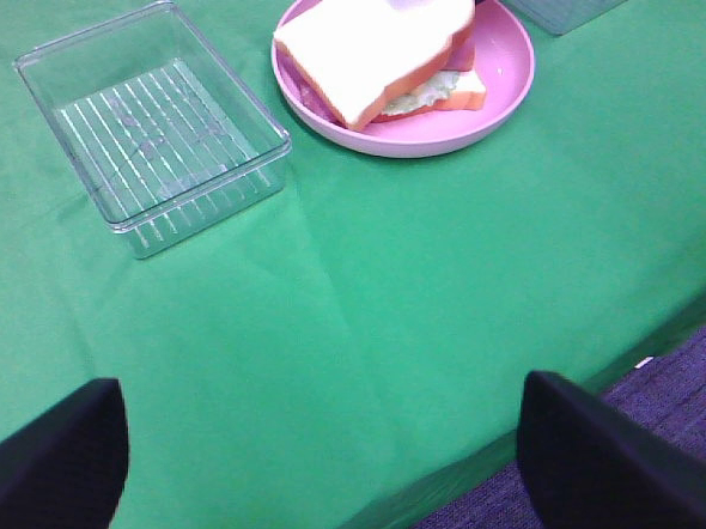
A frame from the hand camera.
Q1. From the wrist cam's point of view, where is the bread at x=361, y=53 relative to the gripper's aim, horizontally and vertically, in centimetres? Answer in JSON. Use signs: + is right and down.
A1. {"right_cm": 3.8, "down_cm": -6.0}

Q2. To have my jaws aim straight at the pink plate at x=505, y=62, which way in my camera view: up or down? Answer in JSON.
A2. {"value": "up"}

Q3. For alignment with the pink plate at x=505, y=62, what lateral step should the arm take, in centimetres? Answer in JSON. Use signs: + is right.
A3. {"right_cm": 15.9}

